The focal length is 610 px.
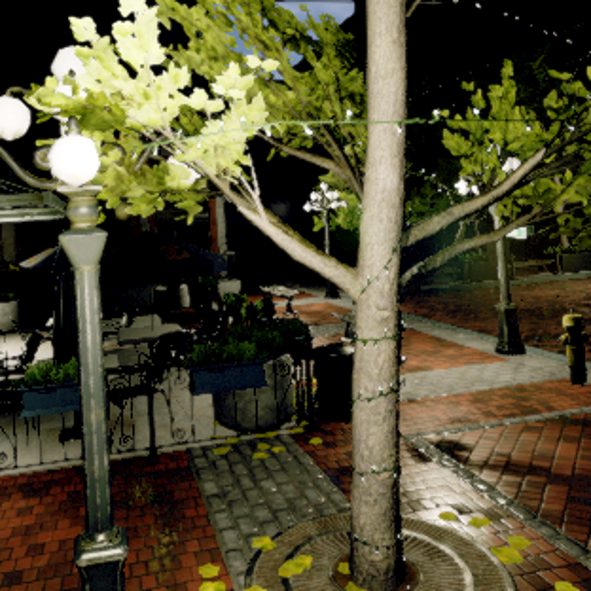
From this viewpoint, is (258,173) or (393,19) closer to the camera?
(393,19)

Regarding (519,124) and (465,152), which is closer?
(465,152)

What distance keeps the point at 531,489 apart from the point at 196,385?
348 centimetres

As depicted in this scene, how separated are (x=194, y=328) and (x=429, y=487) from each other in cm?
721

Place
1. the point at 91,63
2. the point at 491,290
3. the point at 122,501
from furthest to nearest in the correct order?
the point at 491,290, the point at 122,501, the point at 91,63

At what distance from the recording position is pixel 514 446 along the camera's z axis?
23.7 ft

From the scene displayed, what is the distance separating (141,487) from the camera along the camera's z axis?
21.3 feet

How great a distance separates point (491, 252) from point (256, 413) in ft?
20.2

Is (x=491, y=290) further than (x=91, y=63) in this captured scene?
Yes

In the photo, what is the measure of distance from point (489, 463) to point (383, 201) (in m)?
3.85

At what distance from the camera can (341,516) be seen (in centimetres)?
571

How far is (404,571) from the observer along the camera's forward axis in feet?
15.6

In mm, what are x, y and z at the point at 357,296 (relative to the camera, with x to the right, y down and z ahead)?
(397, -23, 4200)

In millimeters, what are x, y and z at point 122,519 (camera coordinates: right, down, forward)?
(-1614, 1999, 5816)

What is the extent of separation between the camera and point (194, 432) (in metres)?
7.46

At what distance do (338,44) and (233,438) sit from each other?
4.72 metres

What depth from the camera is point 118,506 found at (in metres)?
6.09

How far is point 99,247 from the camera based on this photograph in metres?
3.36

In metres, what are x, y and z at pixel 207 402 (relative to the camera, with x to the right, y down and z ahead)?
(-1.34, 1.51, 9.23)

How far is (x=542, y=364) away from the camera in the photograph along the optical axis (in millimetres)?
10526

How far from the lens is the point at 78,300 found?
3416 millimetres

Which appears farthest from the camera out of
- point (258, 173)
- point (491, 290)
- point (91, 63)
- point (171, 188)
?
point (258, 173)

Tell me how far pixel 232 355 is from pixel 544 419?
152 inches
